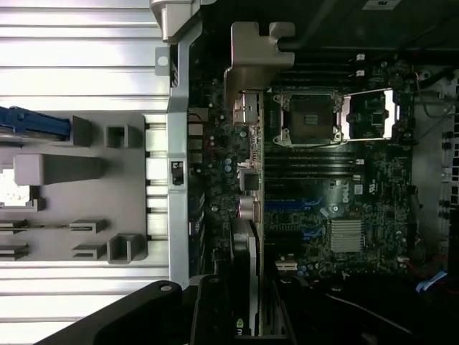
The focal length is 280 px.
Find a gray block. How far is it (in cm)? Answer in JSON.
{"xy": [36, 169], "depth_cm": 25.4}
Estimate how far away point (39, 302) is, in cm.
41.2
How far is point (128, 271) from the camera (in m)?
0.412
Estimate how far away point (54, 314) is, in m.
0.413
